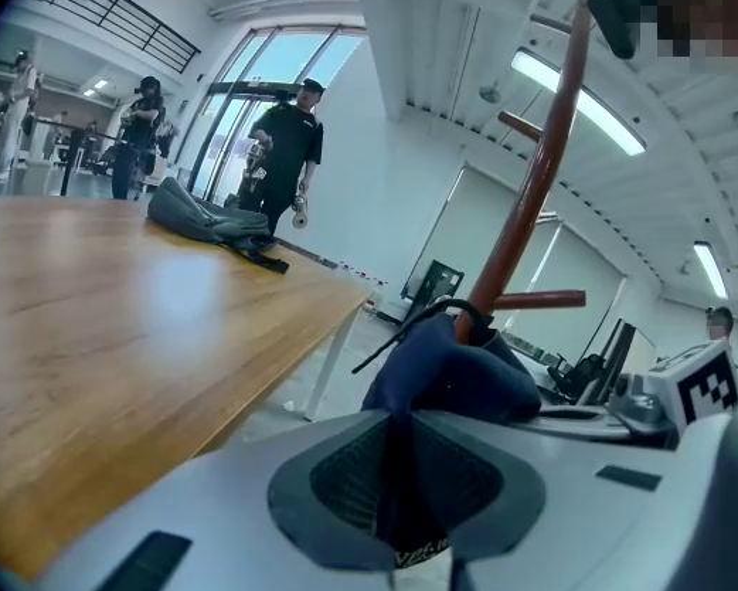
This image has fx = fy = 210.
Operator: How far from the camera would you say the spot at (541,275) is (metres)? Answer in JSON.
Robot: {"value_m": 2.53}
Operator: Tell me which of the curved pole at (534,179) and the spot at (363,109) sits nearer to the lens. Answer in JSON.
Robot: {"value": "curved pole at (534,179)"}
